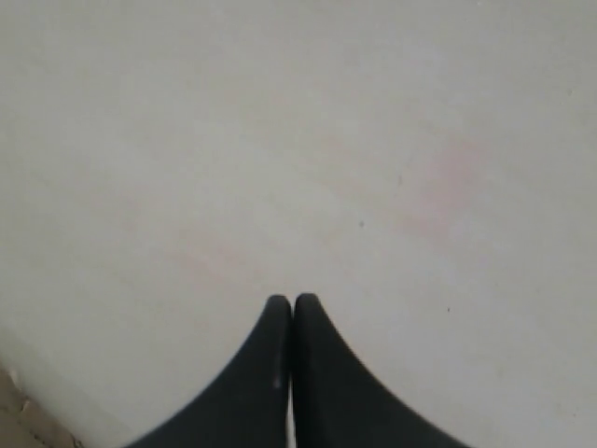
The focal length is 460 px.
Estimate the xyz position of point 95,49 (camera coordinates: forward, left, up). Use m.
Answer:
(0.419, 0.182, 0.140)

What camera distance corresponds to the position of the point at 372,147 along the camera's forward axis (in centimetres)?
39.2

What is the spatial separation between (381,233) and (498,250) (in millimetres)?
92

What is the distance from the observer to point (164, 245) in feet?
1.150

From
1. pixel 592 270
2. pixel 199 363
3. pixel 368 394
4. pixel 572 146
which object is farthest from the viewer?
pixel 572 146

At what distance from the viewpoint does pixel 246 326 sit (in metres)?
0.330

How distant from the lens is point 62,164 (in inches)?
14.70

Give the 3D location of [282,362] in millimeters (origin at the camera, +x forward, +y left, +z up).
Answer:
(84, 3, -29)

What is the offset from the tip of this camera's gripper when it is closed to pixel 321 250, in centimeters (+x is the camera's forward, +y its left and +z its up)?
(23.4, -1.9, -0.3)

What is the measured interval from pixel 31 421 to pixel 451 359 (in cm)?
28.3

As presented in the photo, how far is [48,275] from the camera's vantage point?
0.338 meters

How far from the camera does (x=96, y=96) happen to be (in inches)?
15.75

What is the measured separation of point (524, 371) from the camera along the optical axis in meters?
0.325

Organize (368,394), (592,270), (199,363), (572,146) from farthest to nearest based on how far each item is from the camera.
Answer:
1. (572,146)
2. (592,270)
3. (199,363)
4. (368,394)

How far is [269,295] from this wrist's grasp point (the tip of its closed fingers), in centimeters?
22.2

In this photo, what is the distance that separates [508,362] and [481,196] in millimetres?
129

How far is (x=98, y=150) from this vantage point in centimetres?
38.0

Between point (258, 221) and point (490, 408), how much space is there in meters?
0.209

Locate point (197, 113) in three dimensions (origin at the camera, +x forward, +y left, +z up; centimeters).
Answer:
(39.8, 8.6, 7.9)

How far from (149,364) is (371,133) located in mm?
251

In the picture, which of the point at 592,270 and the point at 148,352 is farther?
the point at 592,270

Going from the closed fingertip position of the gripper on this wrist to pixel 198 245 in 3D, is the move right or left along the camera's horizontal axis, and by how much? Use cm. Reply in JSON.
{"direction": "left", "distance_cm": 7.5}

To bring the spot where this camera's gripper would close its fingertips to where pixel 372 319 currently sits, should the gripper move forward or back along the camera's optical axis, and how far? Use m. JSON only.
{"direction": "forward", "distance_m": 0.215}

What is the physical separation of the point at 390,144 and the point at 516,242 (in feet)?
0.416

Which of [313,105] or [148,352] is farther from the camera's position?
[313,105]

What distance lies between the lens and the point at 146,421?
0.303 meters
